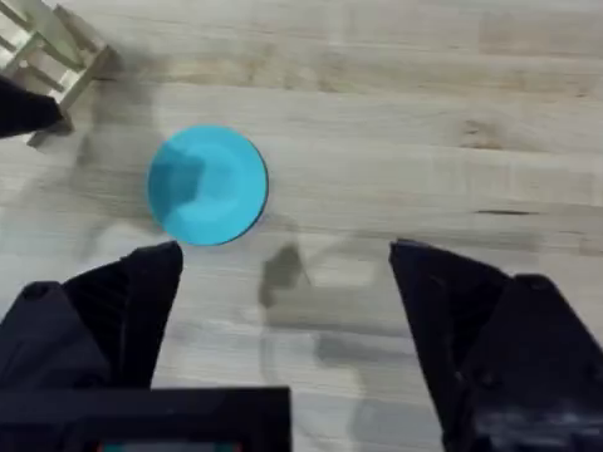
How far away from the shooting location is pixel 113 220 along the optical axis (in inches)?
17.19

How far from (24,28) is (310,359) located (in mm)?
419

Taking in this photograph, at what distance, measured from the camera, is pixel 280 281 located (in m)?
0.427

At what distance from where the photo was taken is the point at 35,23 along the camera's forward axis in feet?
1.369

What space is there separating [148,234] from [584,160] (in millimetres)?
408

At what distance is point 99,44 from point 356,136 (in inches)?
10.34

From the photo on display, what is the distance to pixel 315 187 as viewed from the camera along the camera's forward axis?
0.433 m

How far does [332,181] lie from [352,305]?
11.7 centimetres

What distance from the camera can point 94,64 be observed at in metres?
0.436

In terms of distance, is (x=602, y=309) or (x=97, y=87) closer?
(x=602, y=309)

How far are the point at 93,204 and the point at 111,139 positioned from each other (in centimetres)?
6.5

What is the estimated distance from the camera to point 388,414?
41.5cm

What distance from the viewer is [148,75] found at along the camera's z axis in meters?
0.446

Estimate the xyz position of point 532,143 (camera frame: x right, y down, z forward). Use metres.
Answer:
(0.211, -0.076, 0.429)

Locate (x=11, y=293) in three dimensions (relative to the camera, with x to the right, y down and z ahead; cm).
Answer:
(-28.0, 6.5, 43.4)

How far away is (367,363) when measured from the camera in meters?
0.419

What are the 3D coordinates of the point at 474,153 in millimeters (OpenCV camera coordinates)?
(159, -67, 430)

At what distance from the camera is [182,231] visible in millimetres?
428

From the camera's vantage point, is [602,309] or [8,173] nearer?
[602,309]

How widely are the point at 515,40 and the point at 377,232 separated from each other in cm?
22.3
